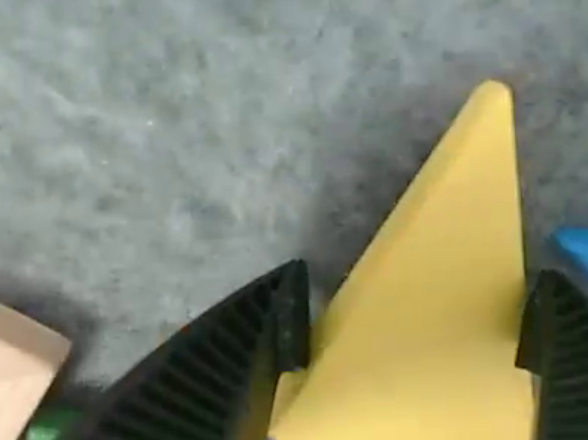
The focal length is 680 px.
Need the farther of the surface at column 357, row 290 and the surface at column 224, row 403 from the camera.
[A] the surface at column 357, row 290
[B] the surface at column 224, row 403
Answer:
A
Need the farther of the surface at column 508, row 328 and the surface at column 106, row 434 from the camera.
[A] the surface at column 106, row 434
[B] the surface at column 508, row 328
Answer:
B
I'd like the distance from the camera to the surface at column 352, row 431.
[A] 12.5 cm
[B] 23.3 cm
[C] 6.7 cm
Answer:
A
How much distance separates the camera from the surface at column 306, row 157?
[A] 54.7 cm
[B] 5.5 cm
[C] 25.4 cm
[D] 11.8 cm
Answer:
D
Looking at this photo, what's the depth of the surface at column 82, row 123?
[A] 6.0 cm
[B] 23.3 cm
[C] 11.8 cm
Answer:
C
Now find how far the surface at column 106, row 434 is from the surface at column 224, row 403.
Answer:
1.6 cm.
